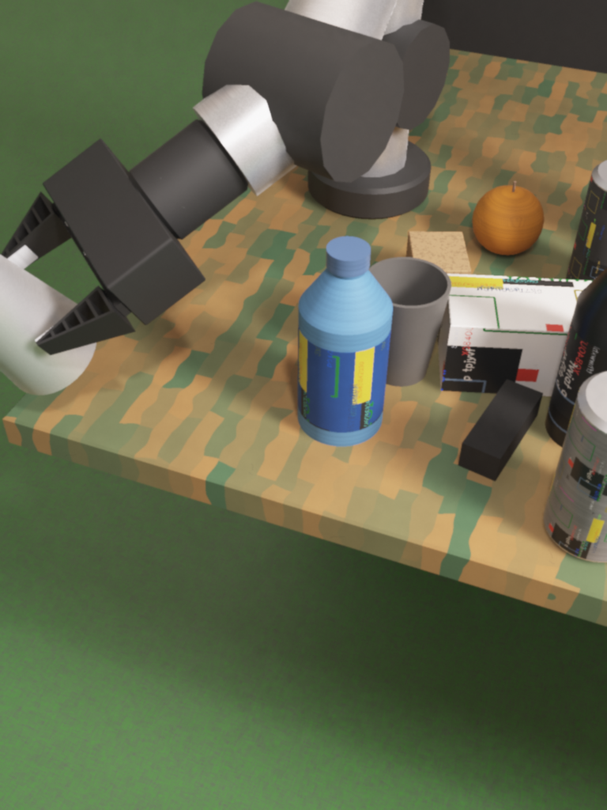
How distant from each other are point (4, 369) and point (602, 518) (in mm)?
426

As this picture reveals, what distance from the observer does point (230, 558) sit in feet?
5.269

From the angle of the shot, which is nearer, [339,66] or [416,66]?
[339,66]

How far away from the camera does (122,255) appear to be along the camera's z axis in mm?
615

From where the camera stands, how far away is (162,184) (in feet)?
2.066

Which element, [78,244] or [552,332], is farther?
[552,332]

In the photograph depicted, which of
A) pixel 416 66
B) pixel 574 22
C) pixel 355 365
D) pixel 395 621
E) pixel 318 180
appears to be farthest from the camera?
pixel 395 621

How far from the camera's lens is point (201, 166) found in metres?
0.629

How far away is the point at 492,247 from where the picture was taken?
876mm

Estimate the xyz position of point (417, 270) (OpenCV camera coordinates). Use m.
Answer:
(0.091, -0.108, 0.738)

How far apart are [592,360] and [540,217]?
26.3 cm

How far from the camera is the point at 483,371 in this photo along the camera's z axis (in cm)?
73.4

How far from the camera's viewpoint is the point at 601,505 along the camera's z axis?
0.586 metres

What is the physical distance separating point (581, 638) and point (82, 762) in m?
0.797

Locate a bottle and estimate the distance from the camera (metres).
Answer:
(343,348), 0.639 metres

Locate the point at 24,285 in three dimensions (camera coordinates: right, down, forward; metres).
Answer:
(-0.191, -0.082, 0.634)

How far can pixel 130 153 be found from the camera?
2.651 m

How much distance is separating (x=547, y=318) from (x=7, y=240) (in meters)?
1.887
